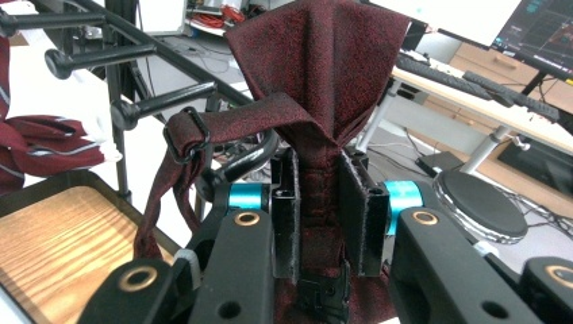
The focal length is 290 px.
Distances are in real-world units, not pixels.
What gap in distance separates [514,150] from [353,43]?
2.494 metres

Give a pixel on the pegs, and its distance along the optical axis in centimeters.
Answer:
[162, 101], 12.1 centimeters

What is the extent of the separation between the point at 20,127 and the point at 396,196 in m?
0.251

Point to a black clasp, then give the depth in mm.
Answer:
(184,138), 79 mm

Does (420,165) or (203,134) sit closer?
(203,134)

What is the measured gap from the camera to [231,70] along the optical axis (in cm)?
225.6

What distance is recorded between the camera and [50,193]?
10.44 inches

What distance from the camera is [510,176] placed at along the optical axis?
82.38 inches

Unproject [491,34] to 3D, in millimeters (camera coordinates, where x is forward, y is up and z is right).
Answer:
(1276, 557, 896)

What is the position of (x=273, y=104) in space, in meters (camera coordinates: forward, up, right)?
(0.082, 0.016, -0.004)

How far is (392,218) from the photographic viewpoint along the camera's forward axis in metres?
0.074

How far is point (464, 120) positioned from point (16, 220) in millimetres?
2316

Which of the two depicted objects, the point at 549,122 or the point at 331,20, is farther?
the point at 549,122

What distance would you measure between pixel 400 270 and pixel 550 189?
269.3cm

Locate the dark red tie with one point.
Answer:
(318, 74)

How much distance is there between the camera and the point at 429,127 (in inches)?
64.81

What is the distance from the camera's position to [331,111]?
0.085 meters

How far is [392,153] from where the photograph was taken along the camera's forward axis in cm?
201.9

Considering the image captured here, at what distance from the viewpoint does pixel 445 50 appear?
2046 millimetres
